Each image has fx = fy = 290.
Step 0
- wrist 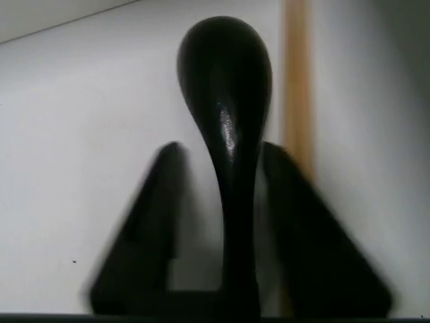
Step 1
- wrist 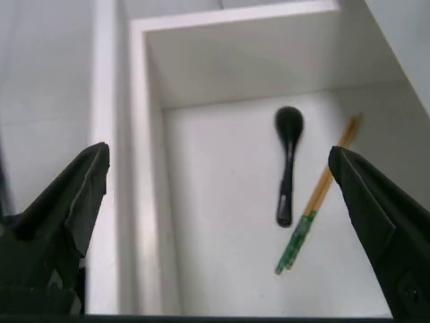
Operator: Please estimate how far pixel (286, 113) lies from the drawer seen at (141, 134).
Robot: ~22 centimeters
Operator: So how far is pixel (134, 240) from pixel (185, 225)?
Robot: ~15 centimeters
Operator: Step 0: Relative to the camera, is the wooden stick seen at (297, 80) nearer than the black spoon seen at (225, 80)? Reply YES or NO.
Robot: NO
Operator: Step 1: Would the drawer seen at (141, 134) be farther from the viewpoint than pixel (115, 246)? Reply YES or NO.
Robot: YES
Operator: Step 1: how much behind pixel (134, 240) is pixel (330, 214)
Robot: ~15 centimeters
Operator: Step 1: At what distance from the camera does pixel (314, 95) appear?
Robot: ~42 centimeters
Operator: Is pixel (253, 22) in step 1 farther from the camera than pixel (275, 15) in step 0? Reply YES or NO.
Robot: YES
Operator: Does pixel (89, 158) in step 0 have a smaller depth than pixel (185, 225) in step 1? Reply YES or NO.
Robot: YES
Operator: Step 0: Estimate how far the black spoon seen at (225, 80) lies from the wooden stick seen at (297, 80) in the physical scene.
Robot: ~4 centimeters
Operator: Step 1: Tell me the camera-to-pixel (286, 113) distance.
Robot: ~40 centimeters
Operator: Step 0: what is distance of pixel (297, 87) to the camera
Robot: ~13 centimeters
